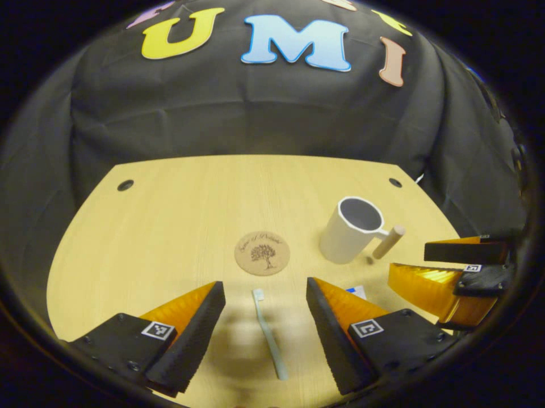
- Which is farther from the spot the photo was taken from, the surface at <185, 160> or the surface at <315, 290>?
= surface at <185, 160>
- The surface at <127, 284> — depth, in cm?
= 21.7
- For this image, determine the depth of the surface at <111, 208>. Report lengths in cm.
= 35.2
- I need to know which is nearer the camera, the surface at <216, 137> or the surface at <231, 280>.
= surface at <231, 280>
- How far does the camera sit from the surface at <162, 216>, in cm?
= 35.2
